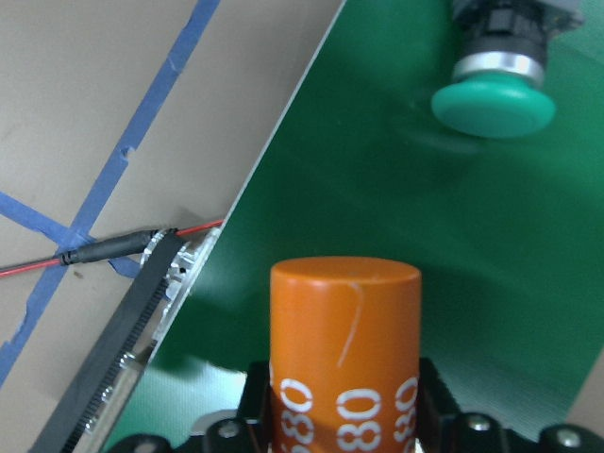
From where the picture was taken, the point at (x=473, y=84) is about 14.8 cm away.
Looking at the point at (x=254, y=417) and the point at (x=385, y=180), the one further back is the point at (x=385, y=180).
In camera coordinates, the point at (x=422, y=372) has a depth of 14.3 cm.
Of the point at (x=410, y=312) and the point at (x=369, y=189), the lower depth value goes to the point at (x=410, y=312).
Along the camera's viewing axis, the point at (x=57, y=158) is 22.7 cm out.
